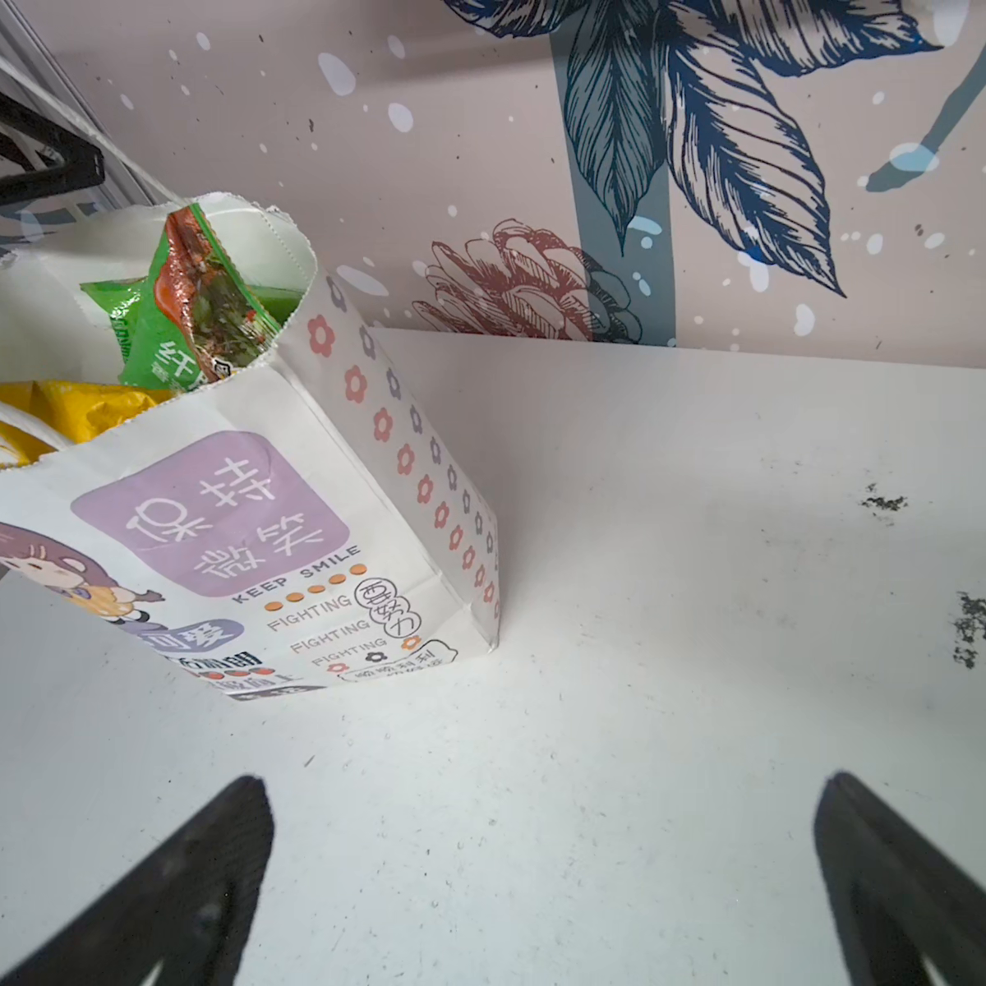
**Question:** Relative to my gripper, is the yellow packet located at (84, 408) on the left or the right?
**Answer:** left

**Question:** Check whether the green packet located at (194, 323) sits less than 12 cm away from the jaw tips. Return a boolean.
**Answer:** False

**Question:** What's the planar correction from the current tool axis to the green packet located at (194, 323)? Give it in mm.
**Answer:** 157 left, 39 up

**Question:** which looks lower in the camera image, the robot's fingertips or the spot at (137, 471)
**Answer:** The robot's fingertips

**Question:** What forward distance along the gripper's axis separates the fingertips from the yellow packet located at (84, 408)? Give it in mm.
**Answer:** 168

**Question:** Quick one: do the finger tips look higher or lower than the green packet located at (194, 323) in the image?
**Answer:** Lower

